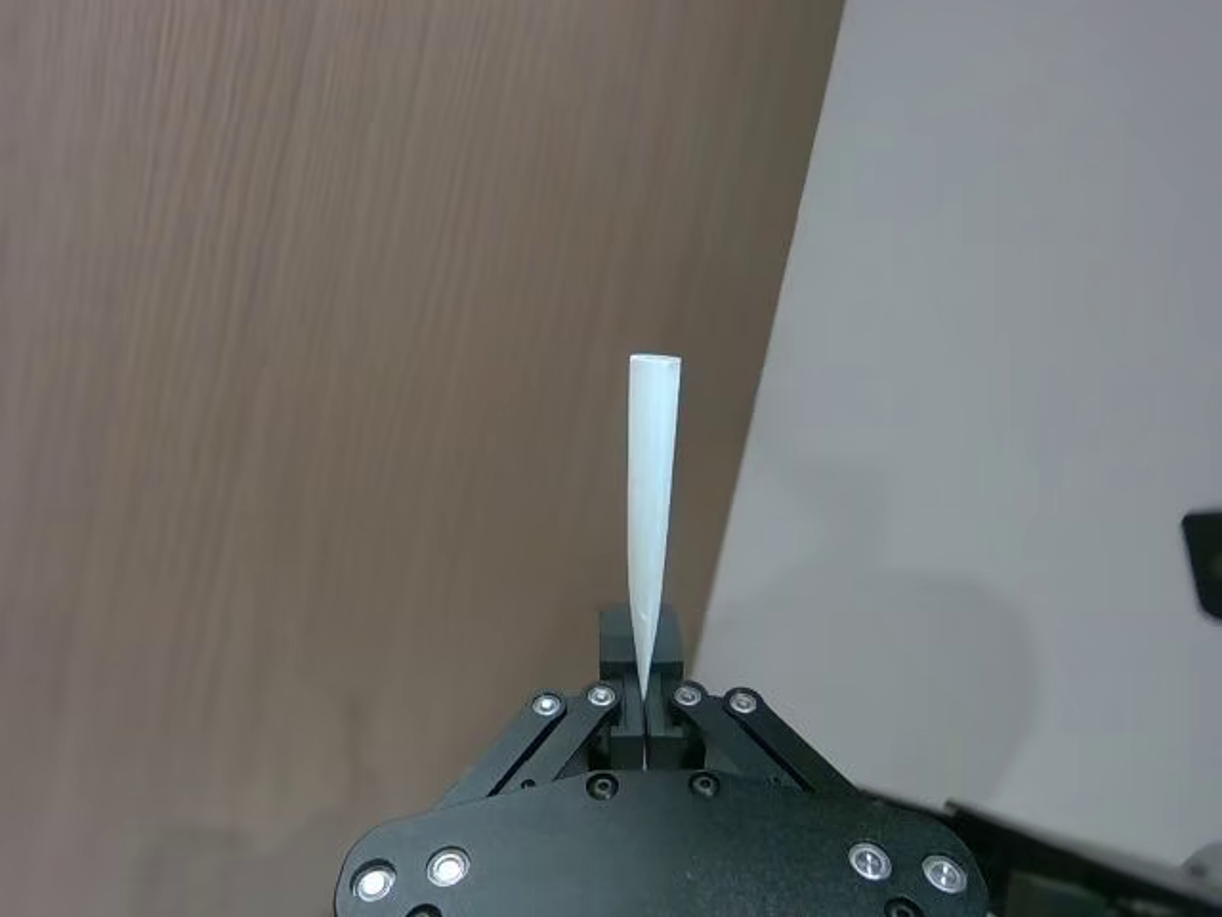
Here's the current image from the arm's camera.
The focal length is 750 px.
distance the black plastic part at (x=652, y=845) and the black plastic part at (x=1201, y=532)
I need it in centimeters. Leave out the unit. 25.3
